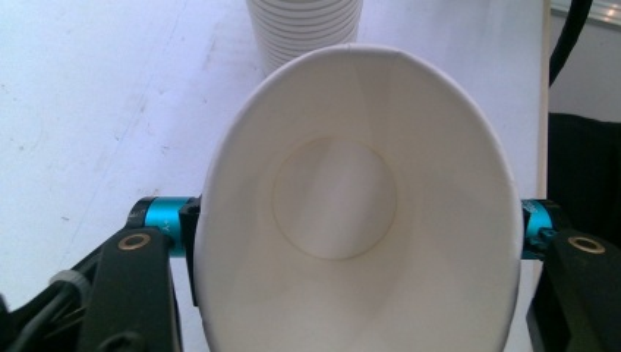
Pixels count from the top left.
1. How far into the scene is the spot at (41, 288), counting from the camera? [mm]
202
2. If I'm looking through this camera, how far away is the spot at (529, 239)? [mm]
79
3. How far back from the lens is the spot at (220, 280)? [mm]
77
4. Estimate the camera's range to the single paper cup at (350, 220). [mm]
116
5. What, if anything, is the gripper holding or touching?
The gripper is holding a white paper cup between its two fingers.
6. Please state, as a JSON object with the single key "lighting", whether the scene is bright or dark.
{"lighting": "bright"}
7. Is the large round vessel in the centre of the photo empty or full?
The large round vessel is empty.
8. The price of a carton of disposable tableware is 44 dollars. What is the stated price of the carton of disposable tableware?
The stated price of the carton is 44 dollars.
